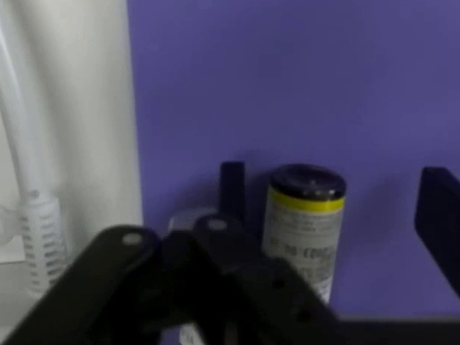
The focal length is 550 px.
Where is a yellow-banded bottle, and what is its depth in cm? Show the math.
Pixel: (304, 235)
Edges: (263, 225), (339, 236)
Apparent span = sqrt((339 - 263)**2 + (236 - 225)**2) = 77 px
True span ~ 2.4 cm
Distance = focal length * true span / apparent span = 550 * 2.4 / 77 = 17.1 cm
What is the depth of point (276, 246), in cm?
16.9
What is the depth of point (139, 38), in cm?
16.9
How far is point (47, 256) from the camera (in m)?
0.17
